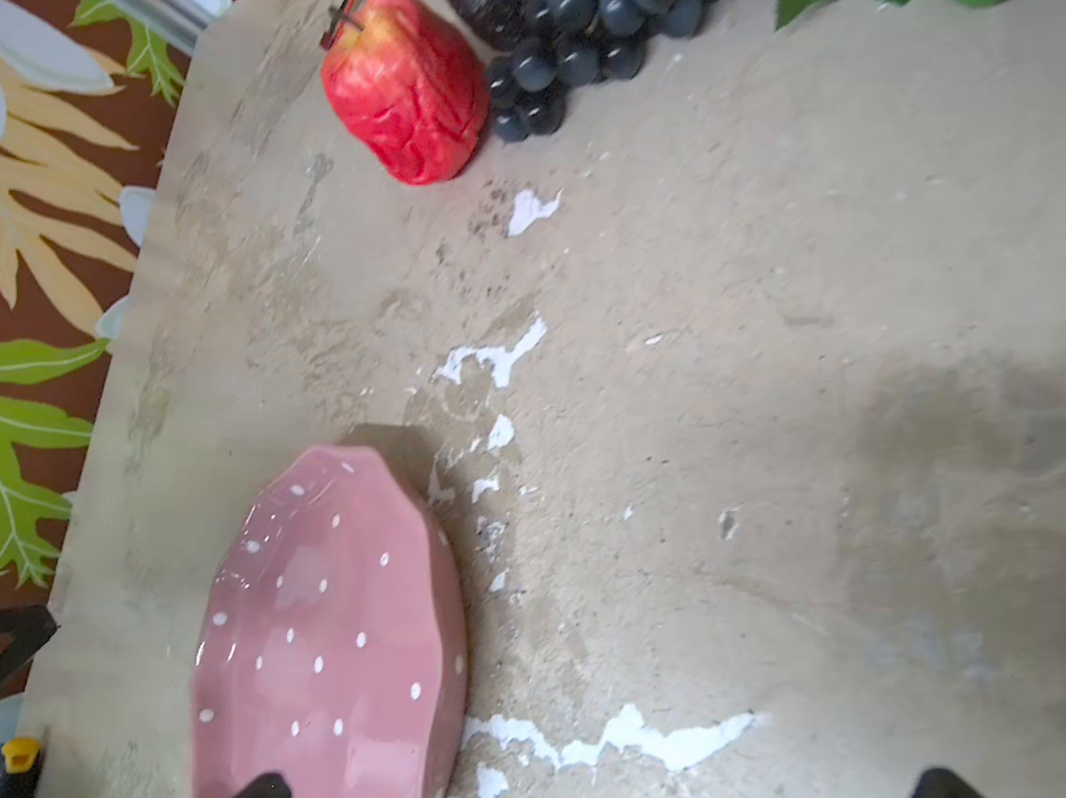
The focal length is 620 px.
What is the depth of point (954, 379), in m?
0.17
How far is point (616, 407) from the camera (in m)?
0.23
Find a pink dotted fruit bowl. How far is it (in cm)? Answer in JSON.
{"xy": [333, 629], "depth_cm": 29.3}
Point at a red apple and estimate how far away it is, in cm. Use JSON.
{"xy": [407, 90], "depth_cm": 27.0}
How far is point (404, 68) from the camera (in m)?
0.27
